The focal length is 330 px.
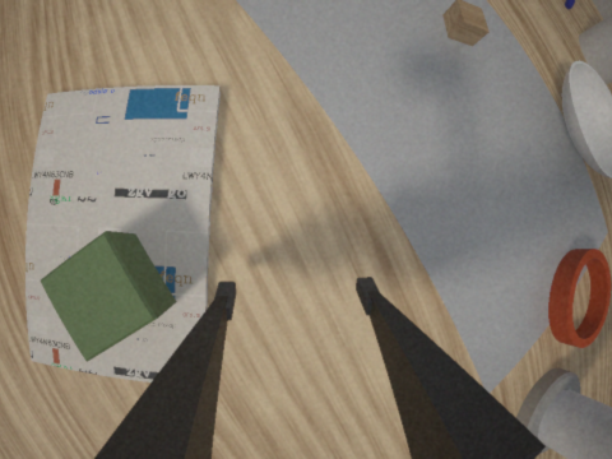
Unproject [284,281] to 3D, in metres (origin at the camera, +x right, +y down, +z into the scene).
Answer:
(-0.012, 0.031, 0.192)

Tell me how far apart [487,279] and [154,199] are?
23.6 cm

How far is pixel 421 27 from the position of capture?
22.2cm

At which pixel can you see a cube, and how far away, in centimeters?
(107, 292), 12.2 centimeters

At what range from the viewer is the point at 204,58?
0.189 m

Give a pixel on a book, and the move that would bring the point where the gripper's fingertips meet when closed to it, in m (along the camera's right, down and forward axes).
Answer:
(129, 188), offset (-0.097, -0.053, 0.003)

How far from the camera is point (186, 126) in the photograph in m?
0.175

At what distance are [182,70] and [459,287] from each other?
0.242 metres

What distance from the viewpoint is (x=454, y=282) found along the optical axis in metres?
0.214

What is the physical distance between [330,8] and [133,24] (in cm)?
14.8

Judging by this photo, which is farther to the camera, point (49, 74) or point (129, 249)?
point (49, 74)

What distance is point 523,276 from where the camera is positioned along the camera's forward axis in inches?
8.97

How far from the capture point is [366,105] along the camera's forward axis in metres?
0.207

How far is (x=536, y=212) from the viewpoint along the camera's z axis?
9.21 inches

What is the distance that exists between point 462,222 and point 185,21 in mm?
245

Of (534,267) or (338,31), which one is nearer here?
(338,31)

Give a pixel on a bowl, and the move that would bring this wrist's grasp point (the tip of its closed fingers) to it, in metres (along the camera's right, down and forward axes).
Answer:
[593, 120], offset (0.342, -0.153, 0.096)

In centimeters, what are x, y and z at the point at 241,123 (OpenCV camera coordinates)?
(-3.9, -6.6, 19.1)

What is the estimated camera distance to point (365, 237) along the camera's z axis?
202 millimetres
